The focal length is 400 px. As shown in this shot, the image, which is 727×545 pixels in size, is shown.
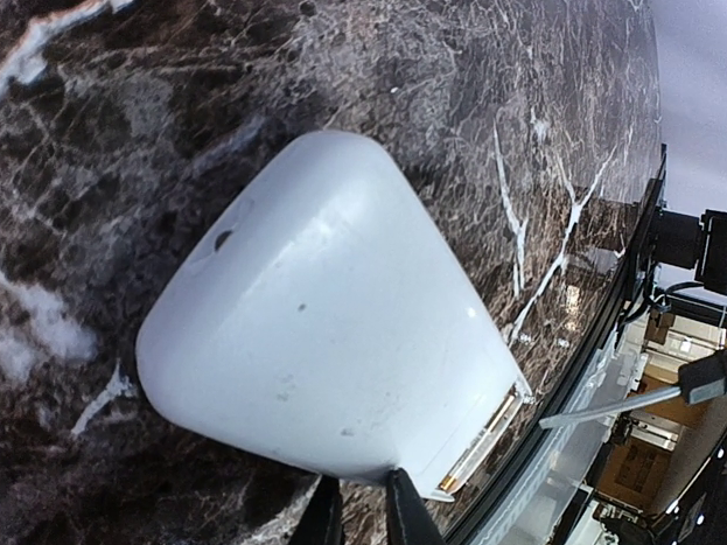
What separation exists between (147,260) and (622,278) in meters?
0.39

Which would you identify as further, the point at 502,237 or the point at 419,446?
the point at 502,237

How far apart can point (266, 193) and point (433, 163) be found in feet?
0.19

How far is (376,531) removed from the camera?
0.13 metres

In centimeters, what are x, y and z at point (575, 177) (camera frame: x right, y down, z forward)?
(10.7, -4.8, 17.9)

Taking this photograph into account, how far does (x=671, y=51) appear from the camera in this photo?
390 mm

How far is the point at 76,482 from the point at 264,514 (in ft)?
0.16

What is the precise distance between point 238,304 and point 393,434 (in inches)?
2.01

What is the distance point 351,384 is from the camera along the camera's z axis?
6.9 centimetres

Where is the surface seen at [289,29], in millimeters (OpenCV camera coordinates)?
(-13, -45, 64)

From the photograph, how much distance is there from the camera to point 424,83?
9.1 centimetres

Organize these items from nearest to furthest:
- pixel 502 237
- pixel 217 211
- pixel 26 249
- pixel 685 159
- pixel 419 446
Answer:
pixel 26 249 < pixel 217 211 < pixel 419 446 < pixel 502 237 < pixel 685 159

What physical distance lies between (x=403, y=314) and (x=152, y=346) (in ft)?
0.14

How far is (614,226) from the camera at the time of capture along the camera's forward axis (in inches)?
10.45

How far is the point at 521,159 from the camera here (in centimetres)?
13.3

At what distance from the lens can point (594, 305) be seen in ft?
0.86

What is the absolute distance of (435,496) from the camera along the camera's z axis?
121 mm

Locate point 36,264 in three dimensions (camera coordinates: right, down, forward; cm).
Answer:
(-4.8, -0.1, 4.5)

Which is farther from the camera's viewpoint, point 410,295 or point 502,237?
point 502,237

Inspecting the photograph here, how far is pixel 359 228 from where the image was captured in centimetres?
6.0

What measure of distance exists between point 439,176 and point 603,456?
78.5cm

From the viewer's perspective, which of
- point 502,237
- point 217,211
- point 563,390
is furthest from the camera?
point 563,390

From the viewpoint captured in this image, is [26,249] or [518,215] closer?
[26,249]
